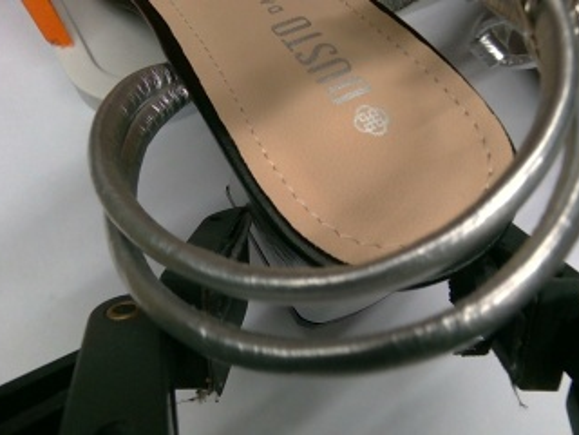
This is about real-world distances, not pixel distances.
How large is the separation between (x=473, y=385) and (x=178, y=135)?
13.1 centimetres

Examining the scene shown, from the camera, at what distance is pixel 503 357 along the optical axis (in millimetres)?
73

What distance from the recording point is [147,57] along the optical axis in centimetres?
14.1

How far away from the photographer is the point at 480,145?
3.10 inches

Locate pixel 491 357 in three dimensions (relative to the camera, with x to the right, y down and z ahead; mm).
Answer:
(67, 47, 126)

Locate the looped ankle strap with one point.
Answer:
(326,272)

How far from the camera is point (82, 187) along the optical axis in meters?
0.135

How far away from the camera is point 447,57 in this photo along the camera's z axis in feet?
0.523

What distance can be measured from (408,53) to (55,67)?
126mm

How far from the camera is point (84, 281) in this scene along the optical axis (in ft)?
0.413

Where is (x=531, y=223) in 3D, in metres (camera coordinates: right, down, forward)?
(0.086, 0.002, 0.134)

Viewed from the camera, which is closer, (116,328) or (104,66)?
(116,328)

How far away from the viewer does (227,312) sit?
0.075 meters

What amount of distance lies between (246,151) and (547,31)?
0.059 metres

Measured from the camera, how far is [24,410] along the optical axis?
0.209 feet

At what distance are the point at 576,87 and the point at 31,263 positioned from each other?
0.480ft

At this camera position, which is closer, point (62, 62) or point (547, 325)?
point (547, 325)

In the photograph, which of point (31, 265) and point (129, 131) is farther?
point (31, 265)
